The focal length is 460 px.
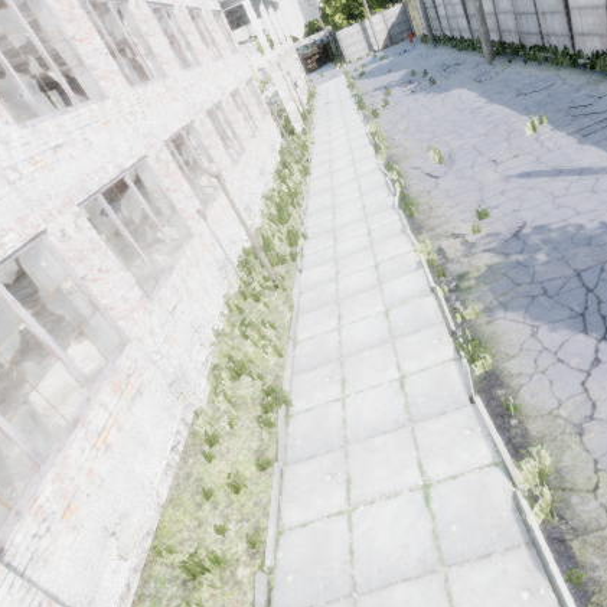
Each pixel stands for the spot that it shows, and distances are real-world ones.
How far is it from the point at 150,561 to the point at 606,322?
7.25 m

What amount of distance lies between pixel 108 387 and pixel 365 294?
5.10 meters

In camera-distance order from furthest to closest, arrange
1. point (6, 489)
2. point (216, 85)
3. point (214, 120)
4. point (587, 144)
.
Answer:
point (214, 120)
point (216, 85)
point (587, 144)
point (6, 489)

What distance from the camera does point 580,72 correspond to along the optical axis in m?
15.9

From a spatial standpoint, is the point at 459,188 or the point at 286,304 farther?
the point at 459,188

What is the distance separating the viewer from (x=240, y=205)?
16.1 m

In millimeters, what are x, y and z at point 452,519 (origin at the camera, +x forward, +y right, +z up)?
(5195, 1710, -2435)

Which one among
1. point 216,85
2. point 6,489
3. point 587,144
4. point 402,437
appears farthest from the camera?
point 216,85

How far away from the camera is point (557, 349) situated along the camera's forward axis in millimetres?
6328

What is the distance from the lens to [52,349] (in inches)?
269

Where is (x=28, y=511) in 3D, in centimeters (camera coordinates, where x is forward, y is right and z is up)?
(567, -296, -225)

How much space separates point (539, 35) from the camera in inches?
796

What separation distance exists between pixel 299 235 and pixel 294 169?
775 centimetres

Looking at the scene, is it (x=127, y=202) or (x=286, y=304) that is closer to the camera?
(x=286, y=304)

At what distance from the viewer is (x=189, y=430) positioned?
8.84 m

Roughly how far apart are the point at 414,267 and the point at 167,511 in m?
6.39

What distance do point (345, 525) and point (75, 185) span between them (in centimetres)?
687

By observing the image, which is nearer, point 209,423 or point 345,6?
point 209,423

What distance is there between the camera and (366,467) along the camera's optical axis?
6291 millimetres

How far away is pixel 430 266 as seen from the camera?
9567 mm

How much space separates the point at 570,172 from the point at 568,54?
39.0 ft

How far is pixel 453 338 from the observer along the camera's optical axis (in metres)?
6.85

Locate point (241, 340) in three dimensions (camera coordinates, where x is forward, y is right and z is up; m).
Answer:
(10.66, -1.30, -0.80)
